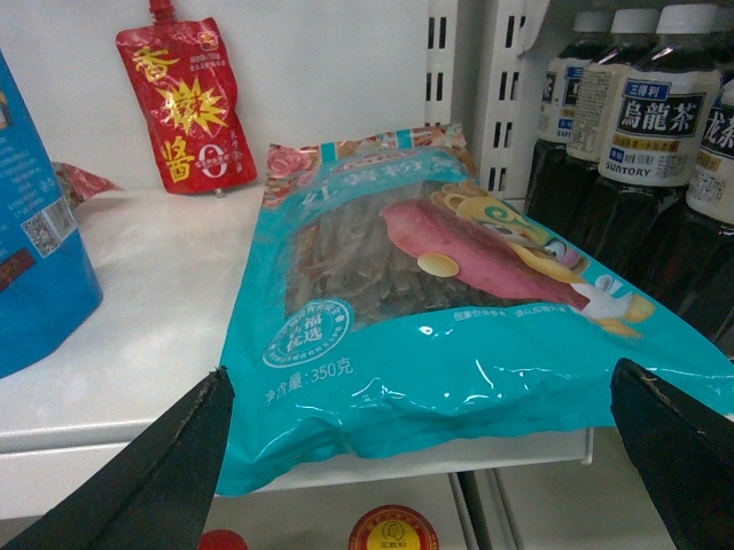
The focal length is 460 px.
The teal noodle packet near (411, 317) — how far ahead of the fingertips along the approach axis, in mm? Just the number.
84
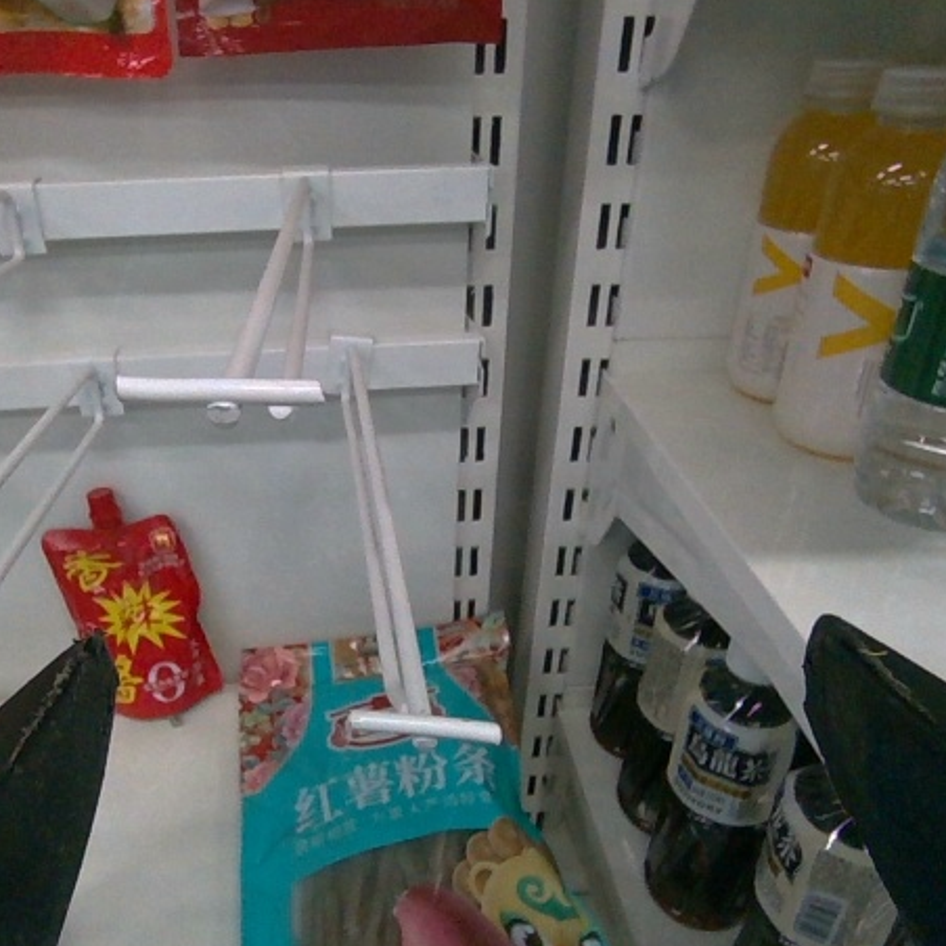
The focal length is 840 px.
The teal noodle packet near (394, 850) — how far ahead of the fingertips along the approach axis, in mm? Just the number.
226
